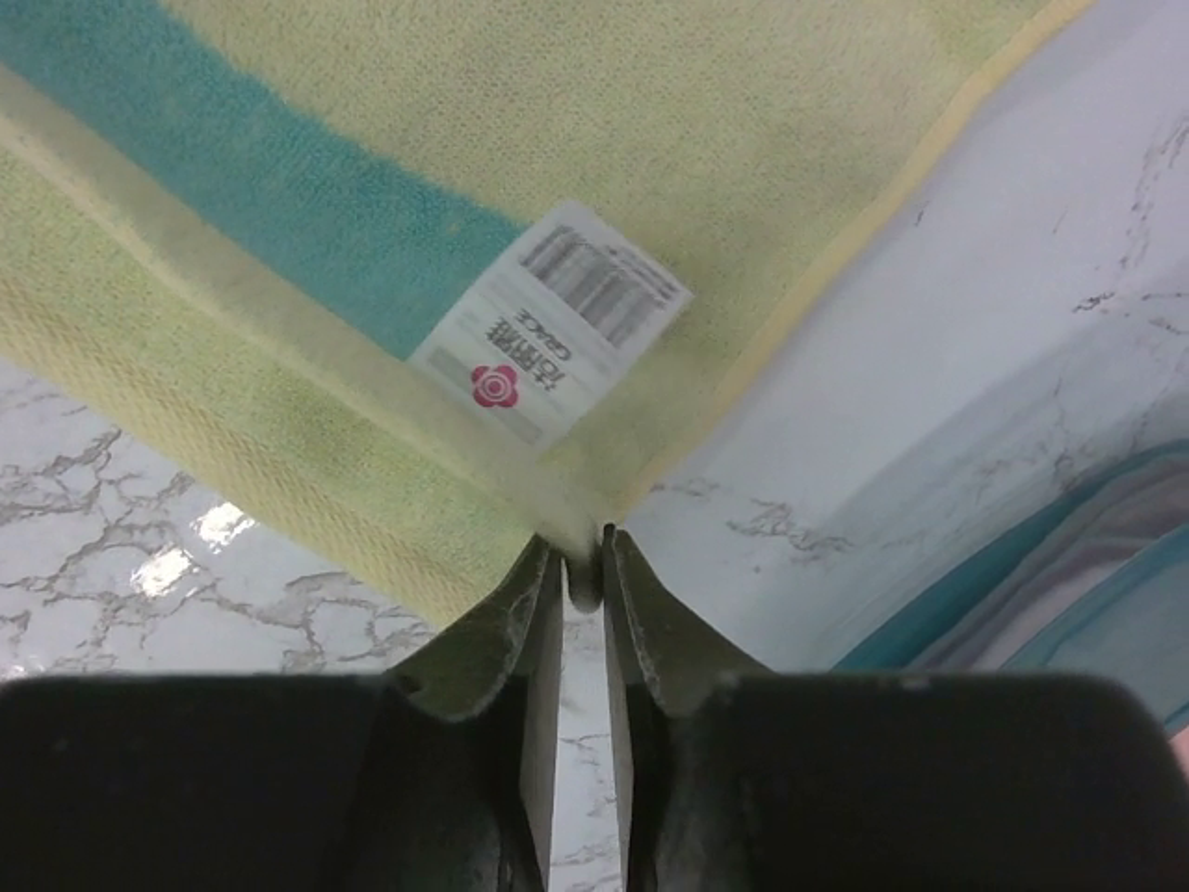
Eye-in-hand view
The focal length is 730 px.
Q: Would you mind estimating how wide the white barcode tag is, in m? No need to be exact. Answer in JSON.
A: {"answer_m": 0.05}
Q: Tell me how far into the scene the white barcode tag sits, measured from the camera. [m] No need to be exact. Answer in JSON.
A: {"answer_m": 0.16}
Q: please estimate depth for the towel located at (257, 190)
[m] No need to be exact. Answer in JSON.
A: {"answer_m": 0.14}
